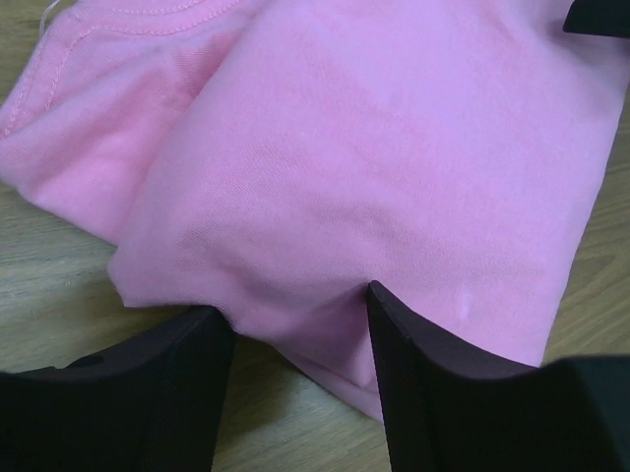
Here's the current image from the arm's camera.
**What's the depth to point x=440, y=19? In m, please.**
0.178 m

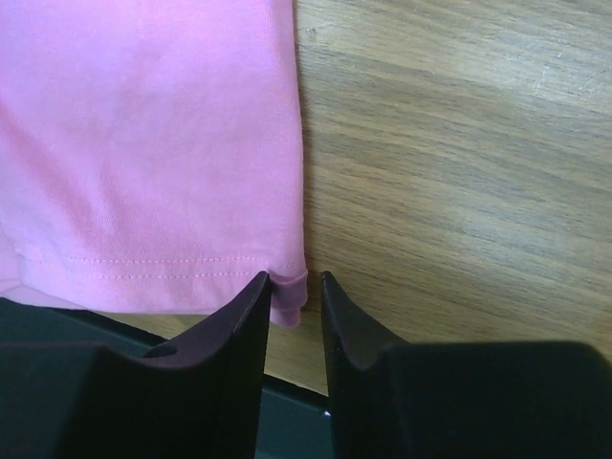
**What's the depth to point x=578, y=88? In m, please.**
0.119 m

